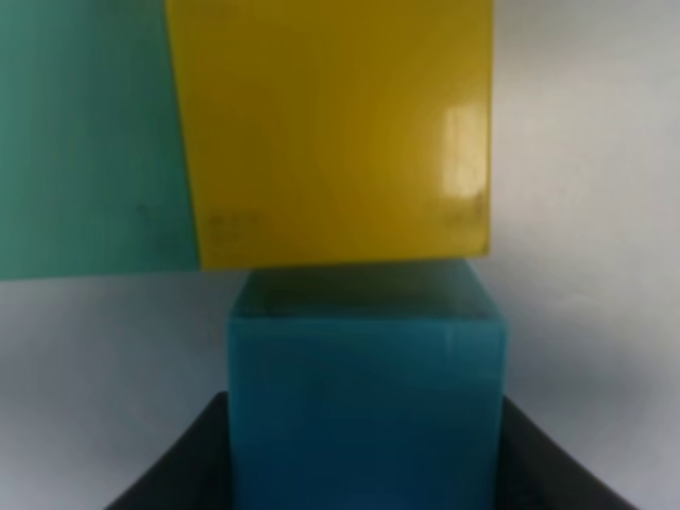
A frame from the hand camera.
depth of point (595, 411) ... 5.6 in
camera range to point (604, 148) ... 5.0 in
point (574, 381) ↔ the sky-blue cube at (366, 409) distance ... 2.6 in
